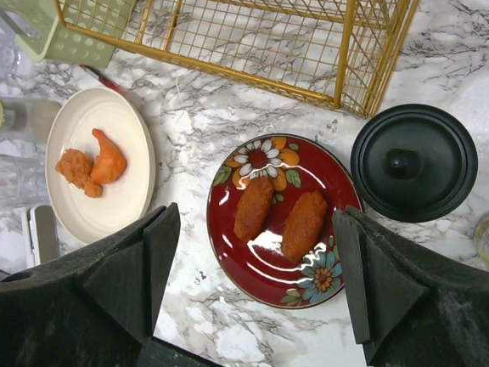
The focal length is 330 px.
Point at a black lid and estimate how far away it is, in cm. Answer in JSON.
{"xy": [414, 155], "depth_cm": 13.6}
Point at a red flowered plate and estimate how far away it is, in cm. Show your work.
Position in the image: (297, 166)
Endpoints: (261, 301), (301, 137)
Apparent span = sqrt((301 - 261)**2 + (301 - 137)**2) = 169 px
True span ~ 15.8 cm
Distance = focal length * true span / apparent span = 330 * 15.8 / 169 = 30.9 cm
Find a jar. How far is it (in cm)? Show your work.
Position in the image: (24, 119)
Endpoints: (26, 140), (28, 99)
Apparent span = sqrt((28 - 26)**2 + (140 - 99)**2) = 41 px
True span ~ 5.7 cm
Distance = focal length * true span / apparent span = 330 * 5.7 / 41 = 45.9 cm
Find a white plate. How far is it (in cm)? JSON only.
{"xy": [99, 107], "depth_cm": 43.0}
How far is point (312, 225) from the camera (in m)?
0.285
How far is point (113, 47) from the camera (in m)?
0.423
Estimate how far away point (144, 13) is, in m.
0.390
